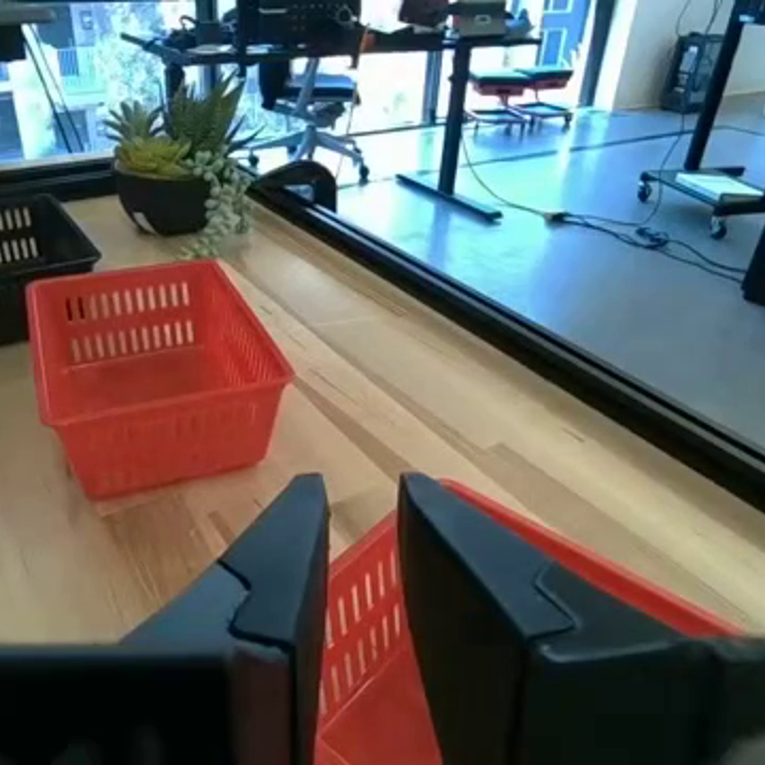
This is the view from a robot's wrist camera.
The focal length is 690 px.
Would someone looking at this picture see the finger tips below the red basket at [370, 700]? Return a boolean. False.
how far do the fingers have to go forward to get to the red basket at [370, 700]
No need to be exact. 9 cm.
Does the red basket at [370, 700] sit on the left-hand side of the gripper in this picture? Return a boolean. False
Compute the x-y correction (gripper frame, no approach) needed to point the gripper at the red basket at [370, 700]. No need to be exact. 1 cm right, 14 cm down.
